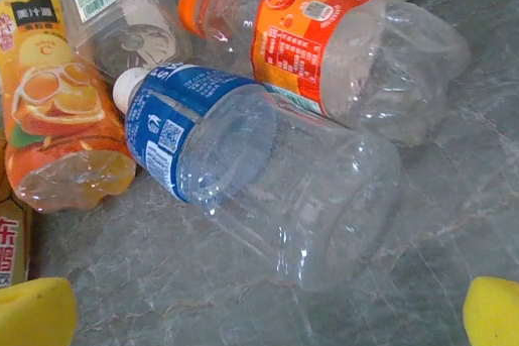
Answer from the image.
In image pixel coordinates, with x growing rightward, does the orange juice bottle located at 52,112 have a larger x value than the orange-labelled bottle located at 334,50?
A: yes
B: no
B: no
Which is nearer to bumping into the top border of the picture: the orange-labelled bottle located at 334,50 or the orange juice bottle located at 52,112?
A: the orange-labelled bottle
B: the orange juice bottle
A: the orange-labelled bottle
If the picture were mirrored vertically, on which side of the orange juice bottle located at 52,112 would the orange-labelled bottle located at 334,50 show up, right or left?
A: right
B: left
A: right
